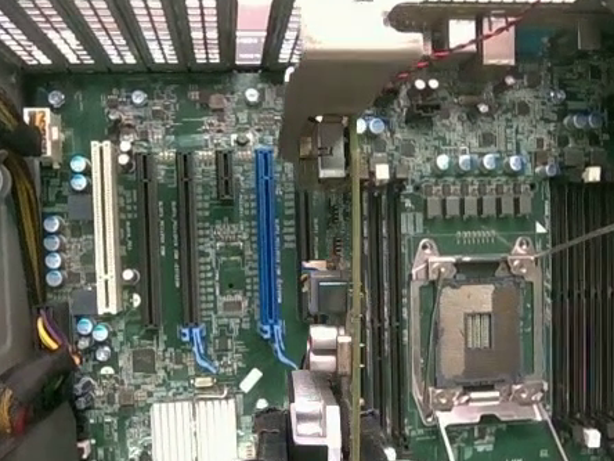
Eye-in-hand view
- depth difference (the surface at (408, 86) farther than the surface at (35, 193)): 1.6 inches.
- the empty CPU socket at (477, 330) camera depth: 11.9 inches.
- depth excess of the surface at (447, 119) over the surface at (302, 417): 7.0 inches.
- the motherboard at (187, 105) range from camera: 11.3 inches.
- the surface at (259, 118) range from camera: 11.5 inches.
